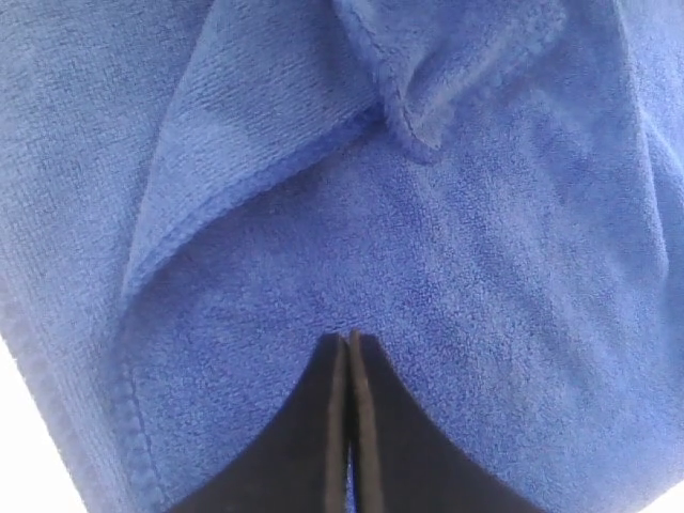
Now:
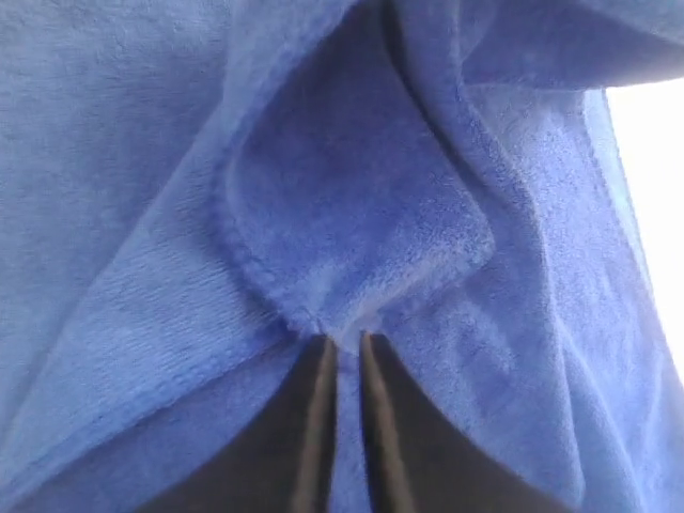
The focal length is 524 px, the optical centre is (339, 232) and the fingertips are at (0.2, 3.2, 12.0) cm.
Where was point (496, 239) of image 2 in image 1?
[569, 16]
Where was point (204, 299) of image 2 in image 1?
[280, 97]
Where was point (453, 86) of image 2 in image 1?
out of view
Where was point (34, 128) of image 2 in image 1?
out of view
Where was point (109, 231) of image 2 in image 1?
[179, 41]
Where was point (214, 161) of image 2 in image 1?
out of view
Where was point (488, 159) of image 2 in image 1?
out of view
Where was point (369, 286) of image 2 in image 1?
[447, 72]
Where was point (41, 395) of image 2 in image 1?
[157, 184]
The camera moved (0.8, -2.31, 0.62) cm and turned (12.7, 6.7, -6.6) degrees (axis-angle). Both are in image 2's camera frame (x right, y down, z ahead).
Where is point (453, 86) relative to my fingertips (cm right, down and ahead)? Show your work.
Match in image 1: out of view, so can't triangulate
Depth ≈ 17.9 cm
Right of the camera = (x - centre x) × depth / focal length = (453 - 339) × 17.9 / 524 = 3.9 cm
Down from the camera = (y - centre y) × depth / focal length = (86 - 232) × 17.9 / 524 = -5.0 cm
From the fingertips = (right, down, depth) - fingertips = (3.9, -5.0, 17.9) - (0.2, 3.2, 12.0) = (3.7, -8.2, 5.9) cm
Between the fingers? no
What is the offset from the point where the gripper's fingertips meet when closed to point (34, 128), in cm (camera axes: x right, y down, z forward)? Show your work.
Match in image 1: out of view, so can't triangulate
Depth ≈ 13.9 cm
Right of the camera = (x - centre x) × depth / focal length = (34 - 339) × 13.9 / 524 = -8.1 cm
Down from the camera = (y - centre y) × depth / focal length = (128 - 232) × 13.9 / 524 = -2.8 cm
From the fingertips = (right, down, depth) - fingertips = (-8.1, -2.8, 13.9) - (0.2, 3.2, 12.0) = (-8.3, -6.0, 1.9) cm
Between the fingers? no
